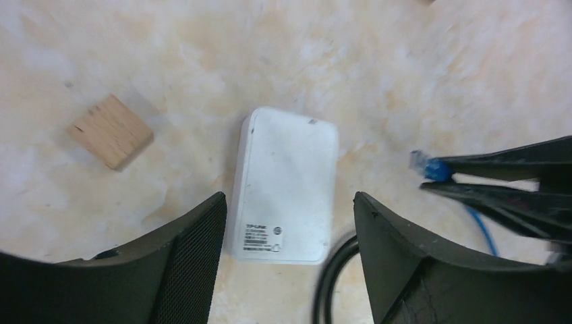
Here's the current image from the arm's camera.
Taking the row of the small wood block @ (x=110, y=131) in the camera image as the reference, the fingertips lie below it.
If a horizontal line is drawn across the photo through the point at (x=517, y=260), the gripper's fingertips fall above it.
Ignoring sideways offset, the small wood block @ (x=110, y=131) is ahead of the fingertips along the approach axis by 1.2in.
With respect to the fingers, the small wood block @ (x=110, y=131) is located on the left.
